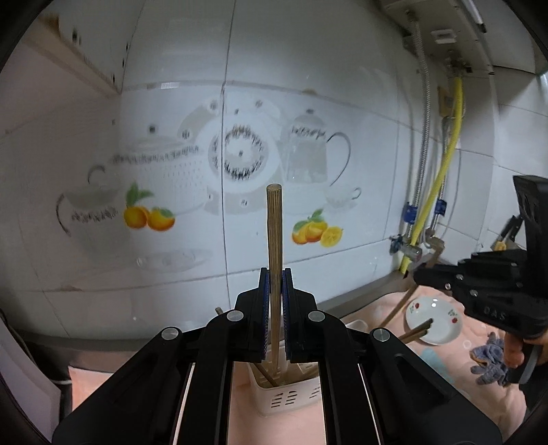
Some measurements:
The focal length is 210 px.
> Find the depth of the white holder near (x=290, y=387). I need it in centimetres. No need to be exact.
The distance between the lens and the white holder near (x=290, y=387) is 20 cm.
> Tell me if the spot at (x=108, y=163) is nearer to the camera than 43 cm.
Yep
> which one closer to camera, the spot at (x=350, y=181) or the spot at (x=420, y=236)?
For the spot at (x=350, y=181) versus the spot at (x=420, y=236), closer to the camera is the spot at (x=350, y=181).
> depth of the spot at (x=272, y=161)
I need it in centimetres. No need to be exact.
The estimated depth of the spot at (x=272, y=161) from the camera is 26 cm.
> What's the camera depth reading for the spot at (x=119, y=110), in centimetres? No need to be exact.
Along the camera's viewing axis, the spot at (x=119, y=110) is 16 cm out.
> Estimate the distance that separates the white holder near (x=290, y=387) and the spot at (x=420, y=236). I need it in centimetres. No need to be exact.
The 3D distance between the white holder near (x=290, y=387) and the spot at (x=420, y=236) comes to 49 cm.
> What's the range from the camera to the spot at (x=226, y=50), in centimetres? No need to be exact.
Looking through the camera, the spot at (x=226, y=50) is about 19 cm away.
> How far away does the spot at (x=413, y=308) sit from the point where this was shot, in centimetres? No need to be exact.
The z-distance from the camera to the spot at (x=413, y=308) is 46 cm.
